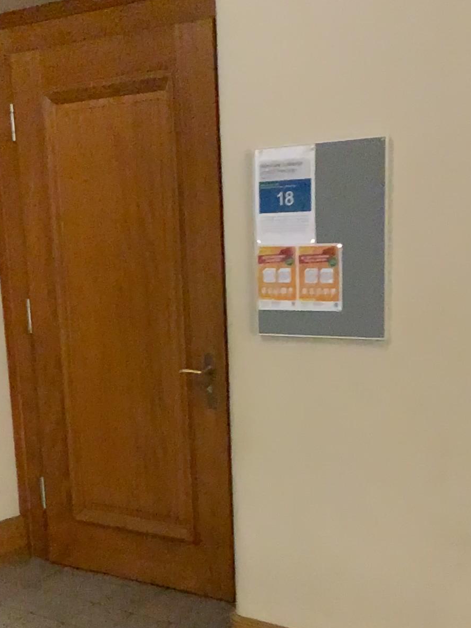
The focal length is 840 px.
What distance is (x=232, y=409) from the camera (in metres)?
2.85

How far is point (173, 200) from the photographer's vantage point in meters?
3.45

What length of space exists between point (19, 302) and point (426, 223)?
2.15 m

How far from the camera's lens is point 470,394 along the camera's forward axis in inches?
96.0

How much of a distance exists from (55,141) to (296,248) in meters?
1.54

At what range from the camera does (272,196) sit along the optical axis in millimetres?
2672

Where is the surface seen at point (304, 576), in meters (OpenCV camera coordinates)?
(0.23, 0.89, 2.79)

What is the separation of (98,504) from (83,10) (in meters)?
2.16

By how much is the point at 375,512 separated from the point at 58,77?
7.48 ft

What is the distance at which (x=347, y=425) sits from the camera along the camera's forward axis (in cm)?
265

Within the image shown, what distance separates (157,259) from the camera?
11.5 ft

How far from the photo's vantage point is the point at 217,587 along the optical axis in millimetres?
3545

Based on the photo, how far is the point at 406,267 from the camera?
2500mm

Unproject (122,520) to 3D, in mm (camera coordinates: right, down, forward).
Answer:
(-518, 947, 3780)

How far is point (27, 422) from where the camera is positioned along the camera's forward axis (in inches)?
157

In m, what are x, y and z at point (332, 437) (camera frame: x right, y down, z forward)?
(0.31, 0.40, 2.68)

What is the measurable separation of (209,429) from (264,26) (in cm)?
162
